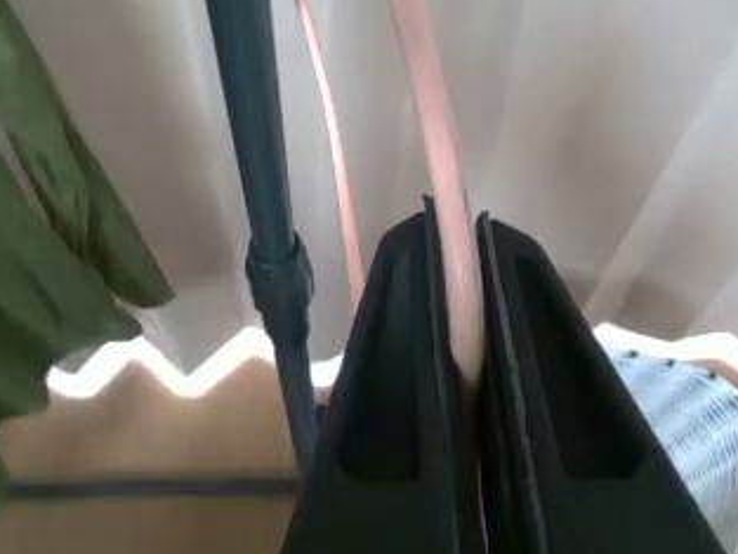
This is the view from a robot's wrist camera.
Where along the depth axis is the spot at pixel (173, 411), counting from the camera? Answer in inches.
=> I'd estimate 42.3 inches.
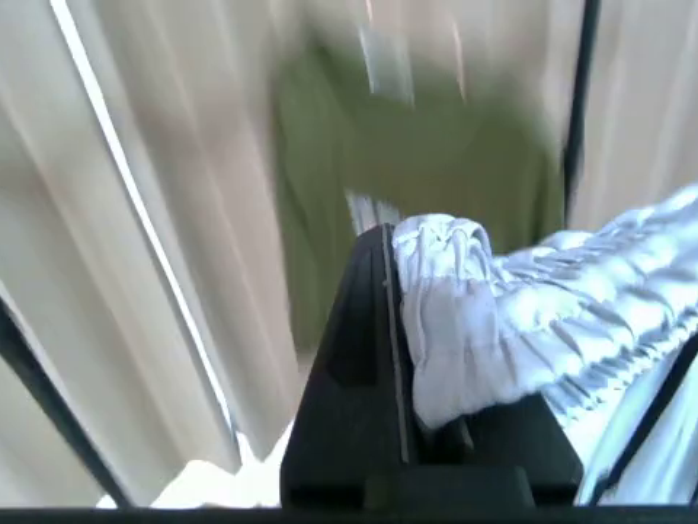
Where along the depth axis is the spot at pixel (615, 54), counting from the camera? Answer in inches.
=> I'd estimate 34.0 inches.
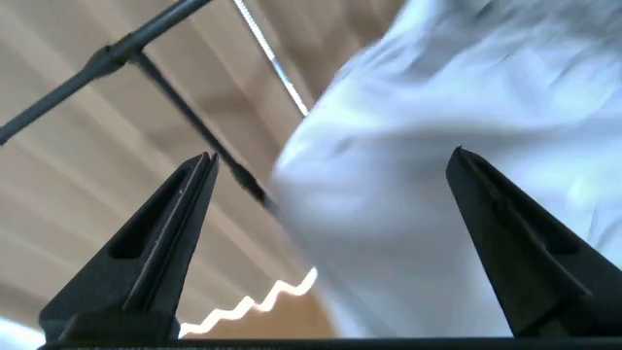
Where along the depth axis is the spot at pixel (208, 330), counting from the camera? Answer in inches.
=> I'd estimate 55.5 inches.
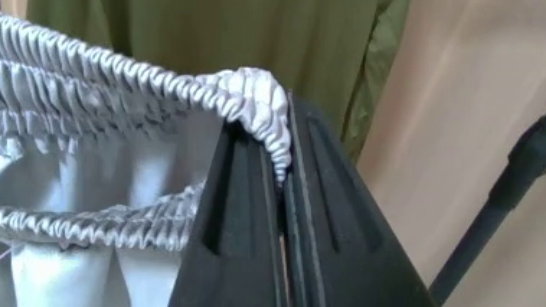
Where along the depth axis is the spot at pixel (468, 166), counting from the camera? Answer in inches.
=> I'd estimate 29.9 inches.
